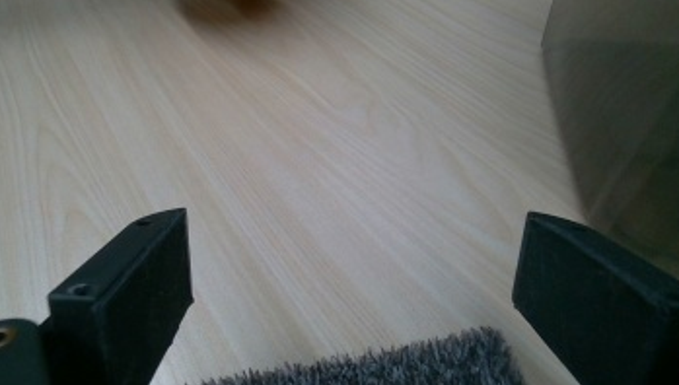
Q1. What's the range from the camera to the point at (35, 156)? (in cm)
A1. It's 23.9cm away.

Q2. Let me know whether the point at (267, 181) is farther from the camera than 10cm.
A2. Yep.

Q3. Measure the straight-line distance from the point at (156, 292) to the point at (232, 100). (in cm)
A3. It's about 21.0cm.

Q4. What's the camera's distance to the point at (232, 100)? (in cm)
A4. Somewhere near 27.2cm.

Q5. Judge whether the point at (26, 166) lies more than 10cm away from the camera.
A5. Yep.

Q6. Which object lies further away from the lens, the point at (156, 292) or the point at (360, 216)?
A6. The point at (360, 216), it's more distant.

